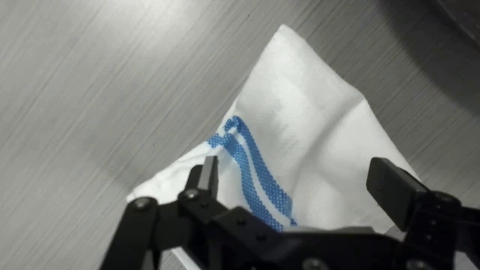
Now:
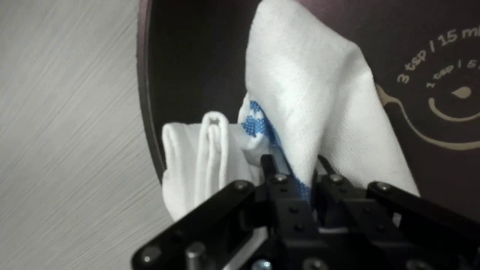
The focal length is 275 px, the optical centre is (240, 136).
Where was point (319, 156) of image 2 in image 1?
moved
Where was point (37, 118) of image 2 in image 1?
[78, 10]
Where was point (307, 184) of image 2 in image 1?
moved
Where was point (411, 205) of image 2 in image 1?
on the gripper
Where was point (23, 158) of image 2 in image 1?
[54, 84]
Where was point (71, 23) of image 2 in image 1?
out of view
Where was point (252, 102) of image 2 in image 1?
moved
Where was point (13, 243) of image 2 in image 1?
[37, 240]
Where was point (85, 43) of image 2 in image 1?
out of view
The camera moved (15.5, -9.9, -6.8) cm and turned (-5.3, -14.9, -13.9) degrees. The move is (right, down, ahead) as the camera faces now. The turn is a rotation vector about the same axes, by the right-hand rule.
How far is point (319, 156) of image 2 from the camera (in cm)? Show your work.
Same point in image 1: it moved, so can't triangulate
Estimated depth ≈ 15.2 cm
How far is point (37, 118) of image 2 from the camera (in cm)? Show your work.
Same point in image 1: (78, 10)
Lens distortion: small
Without the rotation = (78, 10) rotated by (5.3, 14.9, 13.9) degrees = (192, -34)
Disparity in x = 192 - 37 = 155 px
Pixels from centre = 192 - 240 = -48 px
Depth = (focal length * move right - pixels from centre * move ahead) / disparity = (275 * 15.5 - (-48) * (-6.8)) / 155 = (4262.5 - 326.4) / 155 = 3936.1 / 155 = 25.4 cm
